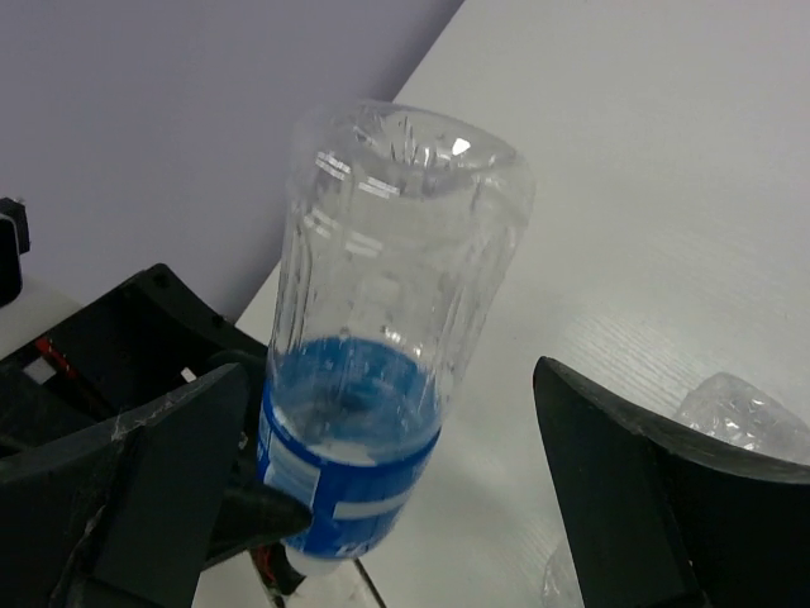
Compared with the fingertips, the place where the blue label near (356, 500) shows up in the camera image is lower.
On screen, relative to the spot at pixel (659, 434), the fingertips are higher.
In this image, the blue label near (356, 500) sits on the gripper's left.
